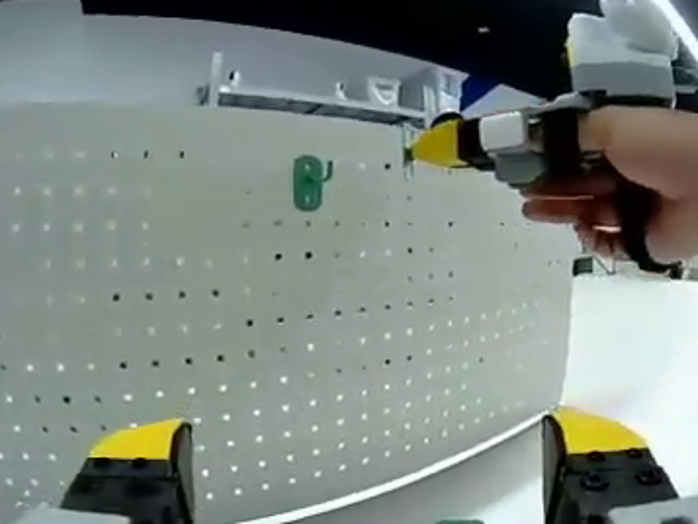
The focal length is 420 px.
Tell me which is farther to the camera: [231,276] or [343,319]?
[343,319]

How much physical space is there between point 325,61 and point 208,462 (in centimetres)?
321.0

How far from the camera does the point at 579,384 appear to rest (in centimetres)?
62.8

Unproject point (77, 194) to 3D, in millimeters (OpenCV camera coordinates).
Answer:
(-194, -44, 246)

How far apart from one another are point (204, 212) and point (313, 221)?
3.55 inches

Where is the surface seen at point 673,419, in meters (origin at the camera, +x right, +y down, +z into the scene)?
(0.458, 0.238, 0.425)

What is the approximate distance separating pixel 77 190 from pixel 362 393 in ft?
0.975

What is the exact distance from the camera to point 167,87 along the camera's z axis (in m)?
2.450

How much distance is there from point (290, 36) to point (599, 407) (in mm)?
3162

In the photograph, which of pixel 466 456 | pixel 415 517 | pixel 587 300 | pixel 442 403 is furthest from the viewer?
pixel 587 300

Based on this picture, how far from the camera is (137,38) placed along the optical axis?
90.64 inches

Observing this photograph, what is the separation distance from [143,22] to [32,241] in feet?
9.601

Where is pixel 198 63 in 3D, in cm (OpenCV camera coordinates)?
(-107.8, -137.5, 253.6)

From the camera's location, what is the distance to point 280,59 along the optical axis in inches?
111.14

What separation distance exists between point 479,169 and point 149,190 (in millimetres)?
237

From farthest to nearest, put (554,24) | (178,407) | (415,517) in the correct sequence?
(554,24) > (415,517) > (178,407)

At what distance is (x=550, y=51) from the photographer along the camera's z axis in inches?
126.52

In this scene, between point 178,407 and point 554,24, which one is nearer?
point 178,407

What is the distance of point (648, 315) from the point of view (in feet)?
3.301

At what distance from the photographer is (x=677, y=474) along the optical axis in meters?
0.308

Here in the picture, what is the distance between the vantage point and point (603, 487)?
67 mm

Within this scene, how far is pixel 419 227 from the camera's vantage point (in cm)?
38.9

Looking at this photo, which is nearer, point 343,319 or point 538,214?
point 538,214
